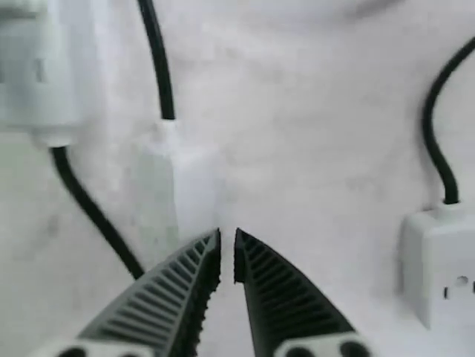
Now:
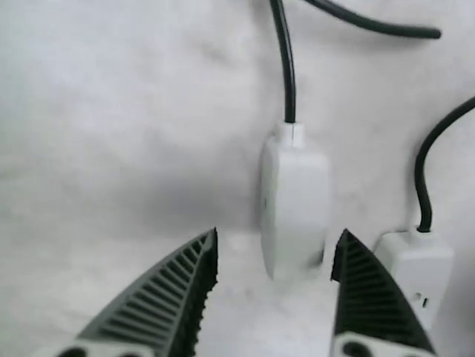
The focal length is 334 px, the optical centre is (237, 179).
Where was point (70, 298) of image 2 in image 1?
hidden
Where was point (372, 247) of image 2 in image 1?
[399, 231]
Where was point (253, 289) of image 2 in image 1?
hidden
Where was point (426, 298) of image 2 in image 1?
[473, 282]
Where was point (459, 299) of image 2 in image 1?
out of view
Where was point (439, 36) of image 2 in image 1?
out of view
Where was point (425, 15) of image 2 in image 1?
out of view
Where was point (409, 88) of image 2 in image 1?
[393, 48]
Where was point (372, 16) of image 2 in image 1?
out of view
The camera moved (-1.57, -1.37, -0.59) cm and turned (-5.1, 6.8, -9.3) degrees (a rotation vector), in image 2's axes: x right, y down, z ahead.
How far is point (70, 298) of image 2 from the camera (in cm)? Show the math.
In image 1: hidden, so can't triangulate
Depth ≈ 17.4 cm
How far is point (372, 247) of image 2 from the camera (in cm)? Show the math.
In image 1: (399, 231)
Lens distortion: small
Without the rotation = (399, 231) rotated by (5.1, -6.8, 9.3) degrees = (344, 220)
Disparity in x = 344 − 372 = -28 px
Pixels from centre = 344 − 237 = 107 px
Depth = (focal length × move right − pixels from centre × move ahead) ÷ disparity = (334 × (-1.57) − 107 × (-0.59)) ÷ (-28) = (-524.38 − (-63.13)) ÷ (-28) = -461.25 ÷ (-28) = 16.5 cm
